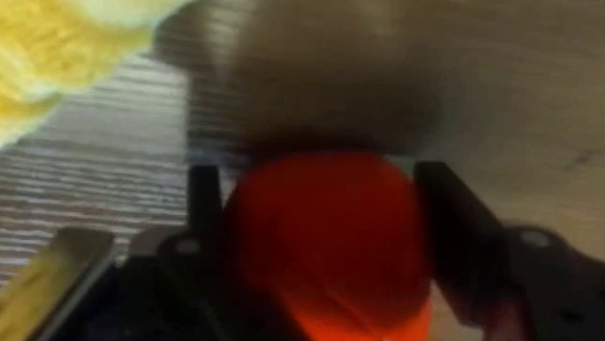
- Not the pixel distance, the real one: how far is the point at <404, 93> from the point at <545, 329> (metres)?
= 0.066
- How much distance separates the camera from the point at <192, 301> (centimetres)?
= 10.2
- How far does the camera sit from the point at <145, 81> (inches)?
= 5.6
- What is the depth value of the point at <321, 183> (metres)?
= 0.146
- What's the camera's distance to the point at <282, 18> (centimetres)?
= 13.2
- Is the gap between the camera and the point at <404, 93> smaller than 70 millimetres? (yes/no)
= no
